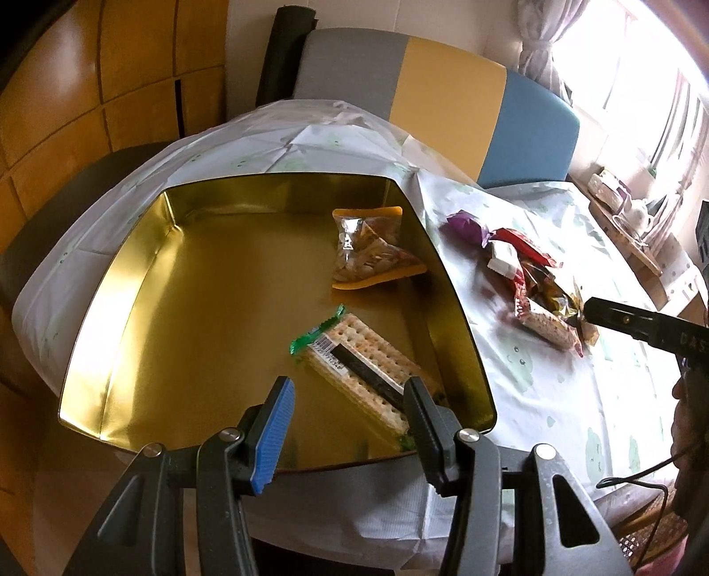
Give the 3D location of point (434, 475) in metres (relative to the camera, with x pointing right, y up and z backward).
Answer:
(0.026, -0.050, -0.068)

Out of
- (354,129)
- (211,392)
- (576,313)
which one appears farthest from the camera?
(354,129)

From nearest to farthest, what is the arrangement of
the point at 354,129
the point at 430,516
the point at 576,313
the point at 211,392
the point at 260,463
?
the point at 260,463, the point at 430,516, the point at 211,392, the point at 576,313, the point at 354,129

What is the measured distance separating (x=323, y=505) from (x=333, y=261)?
211mm

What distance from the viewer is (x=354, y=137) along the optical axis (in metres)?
0.539

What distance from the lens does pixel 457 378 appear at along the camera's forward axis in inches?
6.92

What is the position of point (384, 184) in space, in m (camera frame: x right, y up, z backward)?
(0.042, 0.144, -0.288)

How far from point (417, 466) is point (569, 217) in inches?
38.56

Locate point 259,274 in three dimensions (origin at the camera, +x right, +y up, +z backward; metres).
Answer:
(-0.082, 0.033, -0.243)

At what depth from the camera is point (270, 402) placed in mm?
99

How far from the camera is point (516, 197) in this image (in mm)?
808

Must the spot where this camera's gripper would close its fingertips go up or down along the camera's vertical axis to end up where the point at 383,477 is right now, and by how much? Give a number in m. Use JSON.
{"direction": "down", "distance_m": 0.075}

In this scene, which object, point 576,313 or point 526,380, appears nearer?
point 526,380

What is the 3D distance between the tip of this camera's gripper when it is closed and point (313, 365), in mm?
58

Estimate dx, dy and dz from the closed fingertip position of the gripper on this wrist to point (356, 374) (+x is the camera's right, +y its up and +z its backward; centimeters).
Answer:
(0.6, -0.7, -4.5)

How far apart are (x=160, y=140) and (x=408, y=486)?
1270 millimetres

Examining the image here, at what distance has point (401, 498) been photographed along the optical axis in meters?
0.146

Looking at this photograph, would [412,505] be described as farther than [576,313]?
No

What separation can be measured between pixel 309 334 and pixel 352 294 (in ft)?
0.206

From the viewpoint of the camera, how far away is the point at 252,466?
6.7cm

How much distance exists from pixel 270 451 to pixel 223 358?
12.8 centimetres

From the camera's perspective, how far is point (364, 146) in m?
0.527

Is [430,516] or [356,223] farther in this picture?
[356,223]

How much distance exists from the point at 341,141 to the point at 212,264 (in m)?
0.438

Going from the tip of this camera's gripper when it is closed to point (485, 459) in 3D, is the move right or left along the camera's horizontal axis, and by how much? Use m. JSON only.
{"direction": "right", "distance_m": 0.040}

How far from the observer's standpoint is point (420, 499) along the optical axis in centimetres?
14.6

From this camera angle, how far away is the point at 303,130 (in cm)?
47.4
